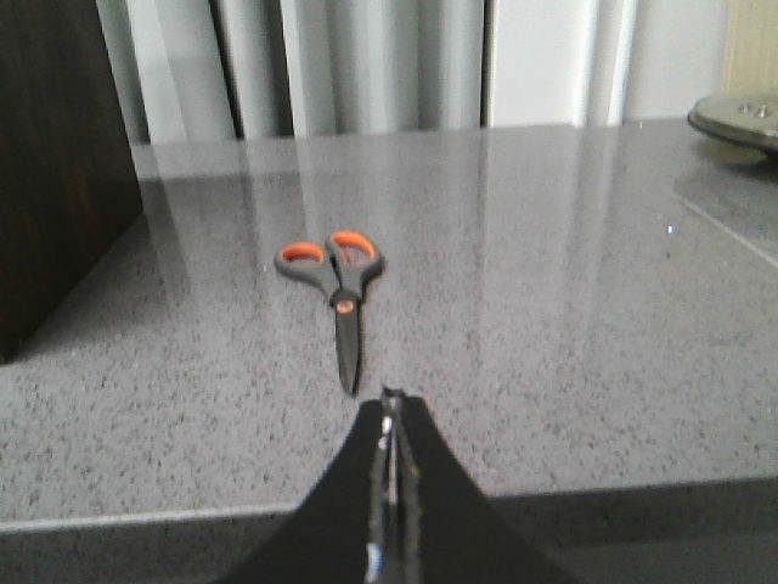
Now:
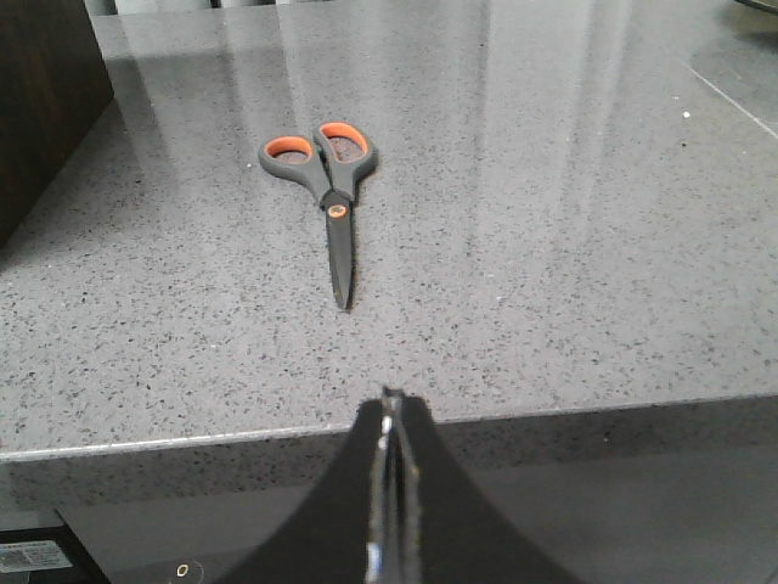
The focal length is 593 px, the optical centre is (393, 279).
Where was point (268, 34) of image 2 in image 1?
[286, 161]
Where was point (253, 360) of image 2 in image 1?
[261, 440]
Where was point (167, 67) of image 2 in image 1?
[194, 187]
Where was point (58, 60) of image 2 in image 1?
[100, 175]
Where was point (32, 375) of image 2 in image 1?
[49, 452]
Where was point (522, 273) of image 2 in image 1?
[519, 364]
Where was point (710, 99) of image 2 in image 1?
[690, 217]
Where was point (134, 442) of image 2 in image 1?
[143, 515]
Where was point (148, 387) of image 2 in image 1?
[160, 464]
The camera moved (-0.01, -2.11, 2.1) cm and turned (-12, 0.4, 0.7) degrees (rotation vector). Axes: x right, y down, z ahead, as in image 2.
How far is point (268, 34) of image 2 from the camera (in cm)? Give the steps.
Same point in image 1: (286, 161)
Lens distortion: small
Corrected for the turn = (286, 161) rotated by (12, -0.4, -0.7) degrees = (272, 25)
Shift in y = 25 - 34 = -9 px, too small to triangulate
Estimated depth ~ 66.4 cm
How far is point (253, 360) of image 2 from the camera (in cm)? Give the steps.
Same point in image 1: (261, 440)
Lens distortion: small
Corrected for the turn = (261, 440) rotated by (12, -0.4, -0.7) degrees = (262, 314)
Shift in y = 314 - 360 = -46 px
Pixels from centre = 314 - 279 = 35 px
Depth = (focal length * move down - pixels from centre * move ahead) / shift = (593 * (-2.11) - 35 * 2.1) / (-46) = (-1251.23 - 73.5) / (-46) = -1324.73 / (-46) = 28.8 cm
